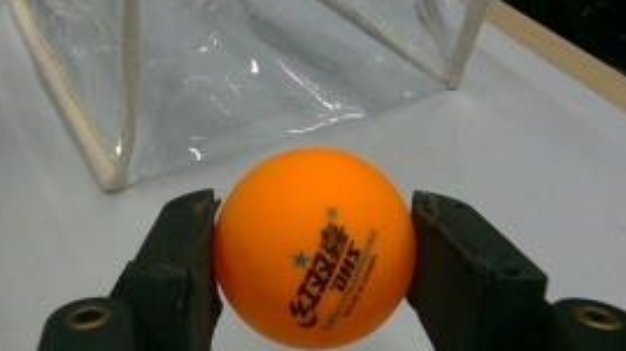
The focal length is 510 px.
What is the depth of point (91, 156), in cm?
25.5
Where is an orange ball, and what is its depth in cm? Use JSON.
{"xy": [315, 238], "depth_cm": 7.3}
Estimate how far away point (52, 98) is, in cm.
28.9
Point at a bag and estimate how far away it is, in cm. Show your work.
Location: (222, 36)
Edges: (33, 56), (466, 56)
Size in pixels = 466 - 33 = 433 px
Physical size ≈ 27.3 cm
Distance from the camera = focal length · physical size / size in pixels = 510 · 27.3 / 433 = 32.2 cm
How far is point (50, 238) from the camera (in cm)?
22.5
